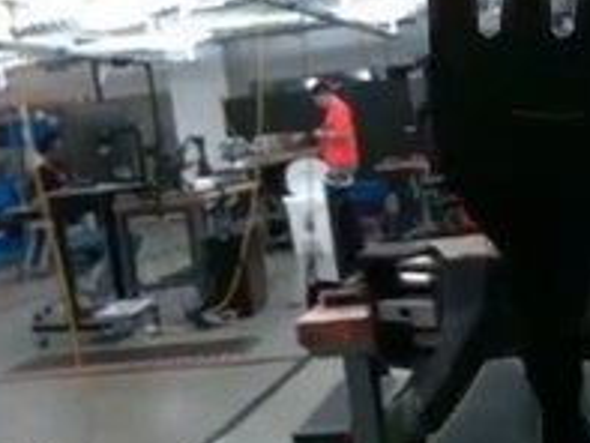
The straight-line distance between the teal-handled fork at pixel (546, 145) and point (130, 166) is 581.6 cm.
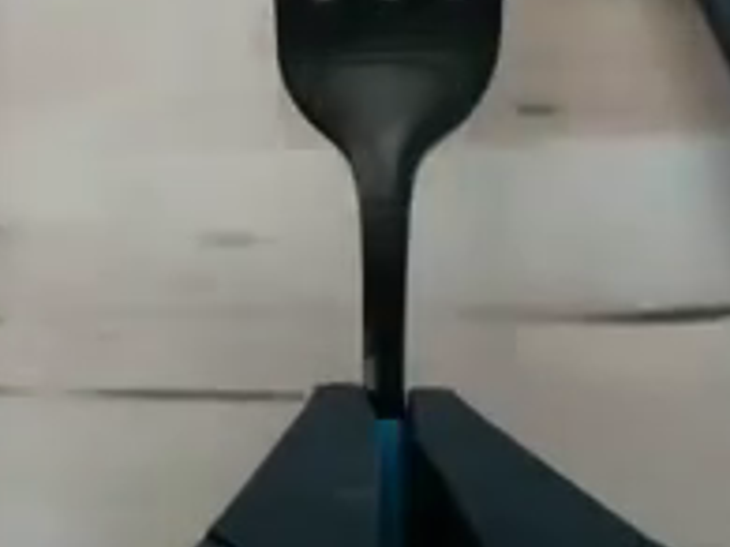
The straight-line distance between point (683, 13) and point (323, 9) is 4.5 cm.
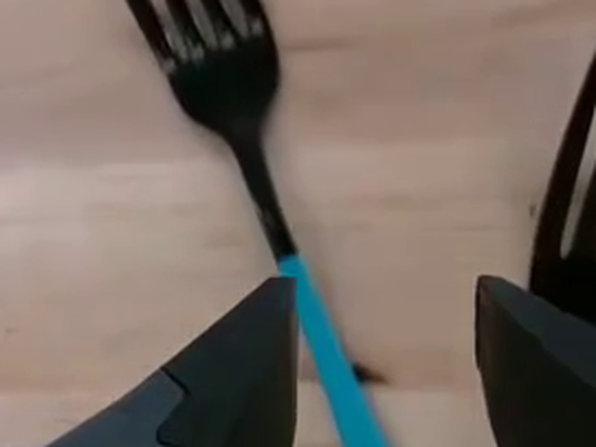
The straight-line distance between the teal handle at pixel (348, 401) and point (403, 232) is 3.4 cm.
